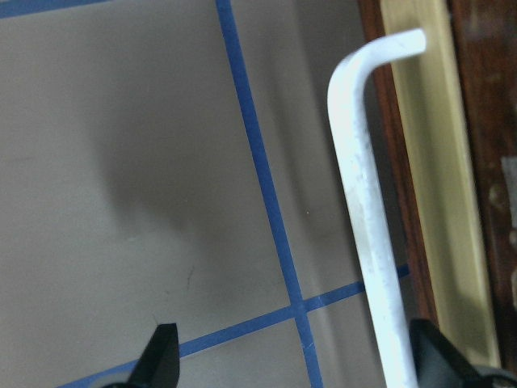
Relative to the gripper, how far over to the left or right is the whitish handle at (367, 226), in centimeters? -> right 2.8
